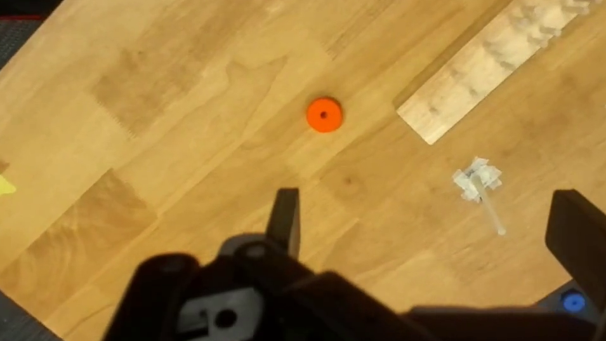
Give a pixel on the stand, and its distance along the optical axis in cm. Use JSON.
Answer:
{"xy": [499, 47], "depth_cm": 44.1}

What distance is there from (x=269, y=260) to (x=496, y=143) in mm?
432

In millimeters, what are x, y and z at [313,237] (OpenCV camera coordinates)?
(12, 78, 544)

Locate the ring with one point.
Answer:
(323, 115)

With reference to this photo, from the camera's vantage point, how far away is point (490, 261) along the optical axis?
21.06 inches

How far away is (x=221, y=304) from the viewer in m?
0.12

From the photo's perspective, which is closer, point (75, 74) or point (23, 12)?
point (75, 74)

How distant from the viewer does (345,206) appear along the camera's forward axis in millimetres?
526

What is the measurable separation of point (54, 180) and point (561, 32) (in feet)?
1.84

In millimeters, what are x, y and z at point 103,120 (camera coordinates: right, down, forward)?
(-214, -54, 516)

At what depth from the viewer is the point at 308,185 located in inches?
20.51

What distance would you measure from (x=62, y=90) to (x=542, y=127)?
508 millimetres

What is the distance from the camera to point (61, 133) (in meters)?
0.53

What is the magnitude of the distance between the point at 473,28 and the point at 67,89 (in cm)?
42.4

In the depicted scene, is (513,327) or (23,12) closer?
(513,327)

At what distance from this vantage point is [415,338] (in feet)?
0.25

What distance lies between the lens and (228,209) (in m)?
0.54

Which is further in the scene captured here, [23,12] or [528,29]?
[23,12]

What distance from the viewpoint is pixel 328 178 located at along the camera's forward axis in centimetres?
51.6
